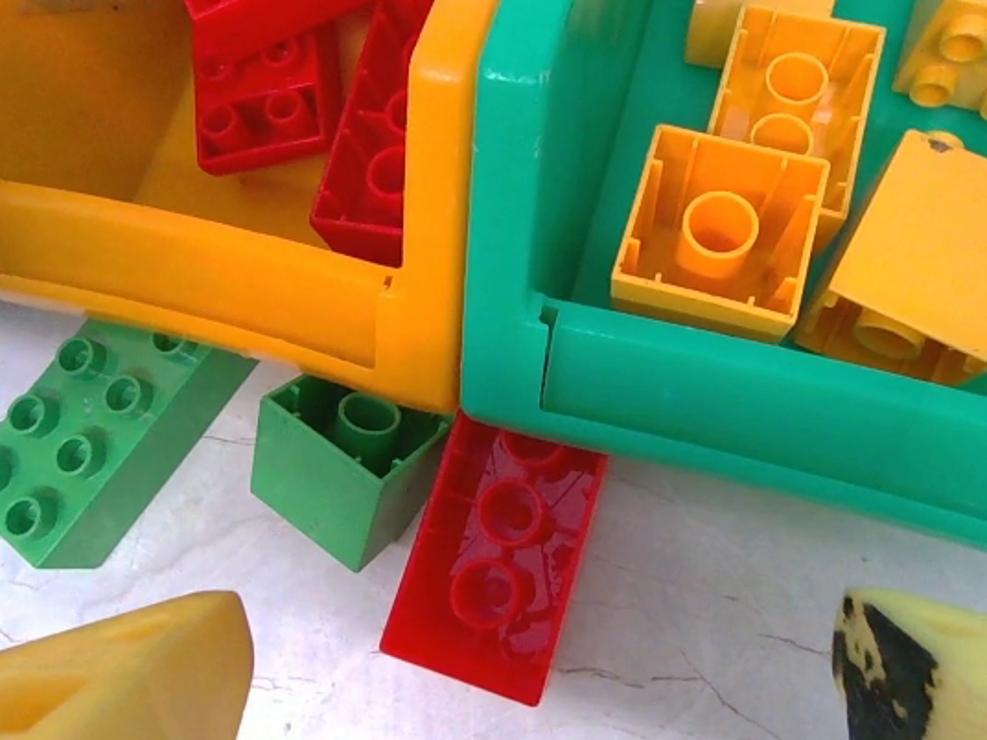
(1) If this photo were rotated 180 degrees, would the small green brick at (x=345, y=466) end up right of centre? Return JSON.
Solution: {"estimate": "yes"}
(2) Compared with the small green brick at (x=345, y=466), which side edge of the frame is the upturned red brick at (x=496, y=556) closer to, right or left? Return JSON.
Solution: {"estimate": "right"}
